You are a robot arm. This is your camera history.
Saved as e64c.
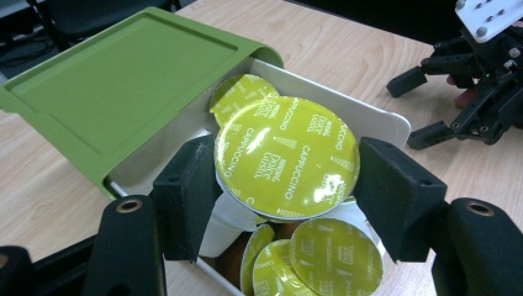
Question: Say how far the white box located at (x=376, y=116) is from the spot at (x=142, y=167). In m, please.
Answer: around 0.152 metres

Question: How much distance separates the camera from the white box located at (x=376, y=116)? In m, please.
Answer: around 0.170 metres

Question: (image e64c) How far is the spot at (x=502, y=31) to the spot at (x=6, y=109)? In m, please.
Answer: around 0.368 metres

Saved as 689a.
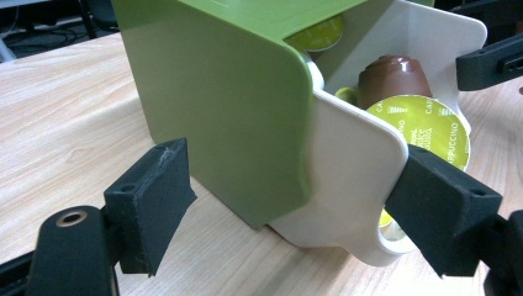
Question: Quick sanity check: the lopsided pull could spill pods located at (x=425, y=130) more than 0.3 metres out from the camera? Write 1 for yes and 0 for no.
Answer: 0

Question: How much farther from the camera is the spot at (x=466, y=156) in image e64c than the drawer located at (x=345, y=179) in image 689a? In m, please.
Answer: 0.186 metres

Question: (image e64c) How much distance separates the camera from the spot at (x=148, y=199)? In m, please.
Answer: around 0.070 metres

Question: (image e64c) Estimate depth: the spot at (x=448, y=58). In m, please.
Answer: around 0.278 metres

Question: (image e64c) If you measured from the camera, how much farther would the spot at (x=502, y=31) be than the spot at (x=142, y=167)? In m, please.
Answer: around 0.049 metres

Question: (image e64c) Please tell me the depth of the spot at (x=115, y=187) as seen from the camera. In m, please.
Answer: around 0.133 metres

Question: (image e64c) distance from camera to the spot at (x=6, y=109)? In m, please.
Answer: around 0.167 metres

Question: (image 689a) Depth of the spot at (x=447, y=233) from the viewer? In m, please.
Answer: around 0.066 metres

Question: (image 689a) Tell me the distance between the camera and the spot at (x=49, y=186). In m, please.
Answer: around 0.190 metres

